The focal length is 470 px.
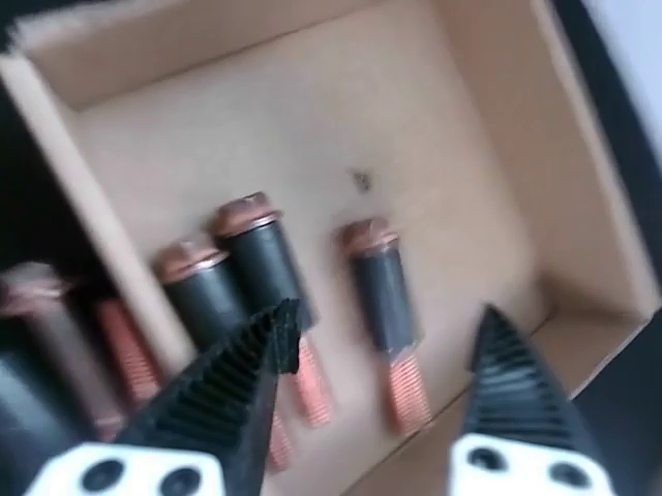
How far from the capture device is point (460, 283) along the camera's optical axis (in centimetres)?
20.2

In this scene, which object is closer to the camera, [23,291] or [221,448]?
[221,448]

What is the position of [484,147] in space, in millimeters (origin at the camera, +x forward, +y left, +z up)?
(213, -72, 43)

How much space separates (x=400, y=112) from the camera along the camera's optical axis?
0.642 feet

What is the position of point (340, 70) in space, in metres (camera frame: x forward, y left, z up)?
(0.185, -0.006, 0.067)

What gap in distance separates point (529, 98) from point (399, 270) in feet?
0.292

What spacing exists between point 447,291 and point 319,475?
0.288 ft

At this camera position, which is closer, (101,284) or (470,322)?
(101,284)

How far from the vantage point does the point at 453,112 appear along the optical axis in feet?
0.680

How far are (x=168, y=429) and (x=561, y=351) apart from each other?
0.571 ft

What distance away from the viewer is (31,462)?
0.428 feet

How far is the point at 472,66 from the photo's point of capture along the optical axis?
20.4 cm

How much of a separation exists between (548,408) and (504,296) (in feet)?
0.439

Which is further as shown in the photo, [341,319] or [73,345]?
[341,319]

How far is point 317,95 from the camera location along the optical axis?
0.180 m

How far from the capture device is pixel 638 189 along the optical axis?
0.249 metres

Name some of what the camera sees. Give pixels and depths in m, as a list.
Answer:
- box floor (415, 114): 0.199 m

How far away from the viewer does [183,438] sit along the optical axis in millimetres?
85
